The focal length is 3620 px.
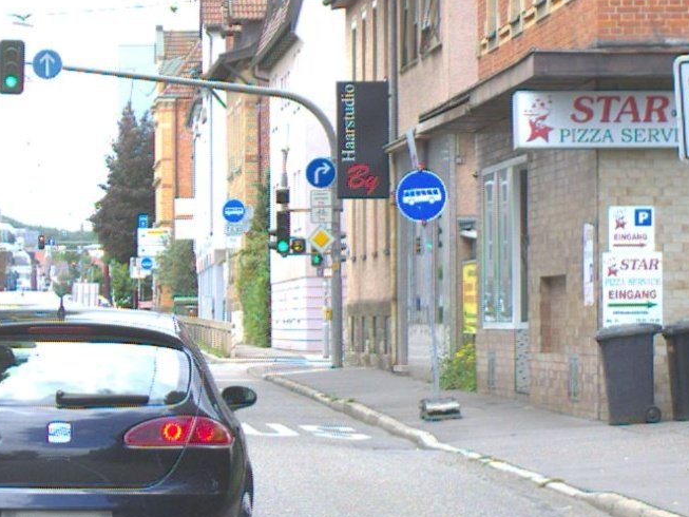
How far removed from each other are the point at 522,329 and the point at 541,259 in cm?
298

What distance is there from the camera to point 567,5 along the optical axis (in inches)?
1770

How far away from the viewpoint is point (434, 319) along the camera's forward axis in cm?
6139

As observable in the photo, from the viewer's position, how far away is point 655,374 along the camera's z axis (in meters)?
38.9

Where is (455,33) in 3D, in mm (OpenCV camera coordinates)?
(1766, -3580, 58211)

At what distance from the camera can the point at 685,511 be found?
2429 cm

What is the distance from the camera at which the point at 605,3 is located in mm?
41760

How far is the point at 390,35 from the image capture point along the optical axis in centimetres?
6960

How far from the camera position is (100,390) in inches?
623

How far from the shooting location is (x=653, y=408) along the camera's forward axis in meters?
38.9

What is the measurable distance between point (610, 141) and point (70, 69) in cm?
2918

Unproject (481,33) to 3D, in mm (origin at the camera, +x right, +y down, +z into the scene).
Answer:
(2034, -3334, 54390)

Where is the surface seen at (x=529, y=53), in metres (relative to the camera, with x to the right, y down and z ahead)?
(2.48, -2.74, 48.96)

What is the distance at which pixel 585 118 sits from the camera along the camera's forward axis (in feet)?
130

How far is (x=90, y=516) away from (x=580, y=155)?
2894 cm
